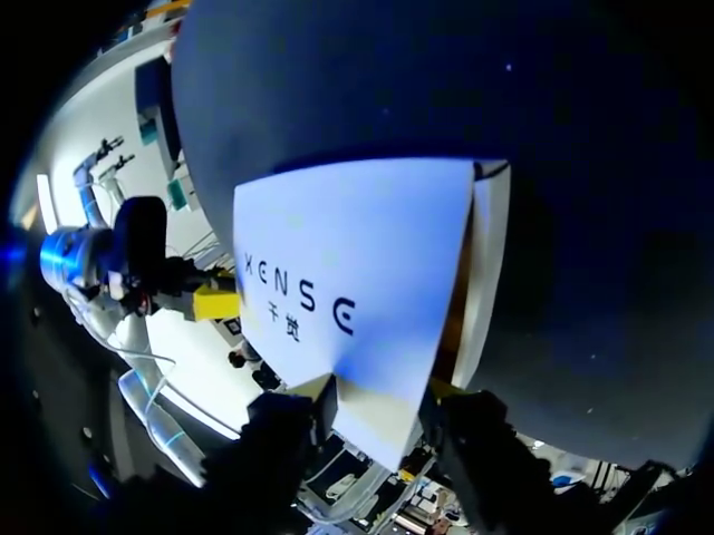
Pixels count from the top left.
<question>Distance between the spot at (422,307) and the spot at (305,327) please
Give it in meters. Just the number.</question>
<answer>0.069</answer>
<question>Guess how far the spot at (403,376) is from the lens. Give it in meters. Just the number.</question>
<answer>0.080</answer>
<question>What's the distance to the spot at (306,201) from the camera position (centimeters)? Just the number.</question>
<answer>9.8</answer>
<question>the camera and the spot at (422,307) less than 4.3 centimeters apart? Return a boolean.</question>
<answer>false</answer>
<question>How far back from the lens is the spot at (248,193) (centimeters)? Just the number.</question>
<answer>14.6</answer>
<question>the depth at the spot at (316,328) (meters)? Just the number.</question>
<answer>0.109</answer>
